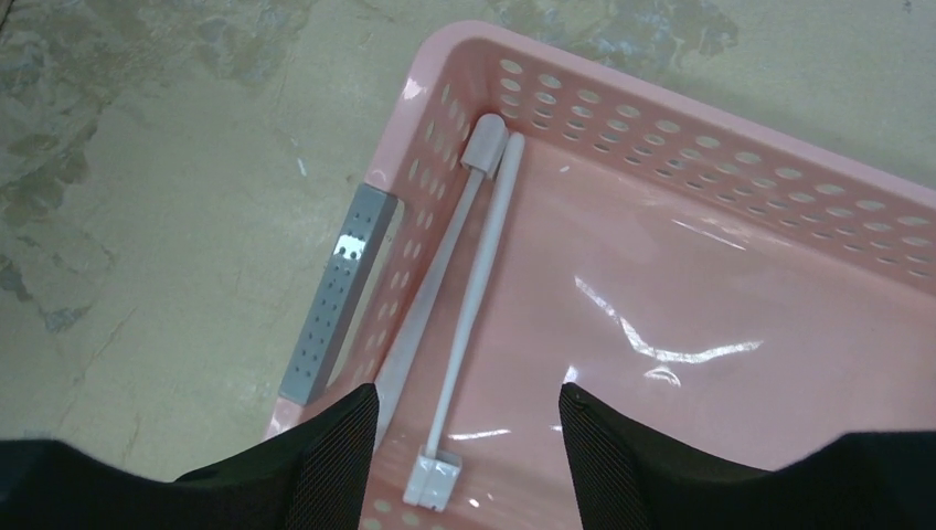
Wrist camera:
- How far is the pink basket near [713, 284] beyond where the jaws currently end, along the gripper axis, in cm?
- ~8.2 centimetres
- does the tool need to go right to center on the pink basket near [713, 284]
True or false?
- true
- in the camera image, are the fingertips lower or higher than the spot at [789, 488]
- higher
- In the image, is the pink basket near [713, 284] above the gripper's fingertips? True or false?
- true
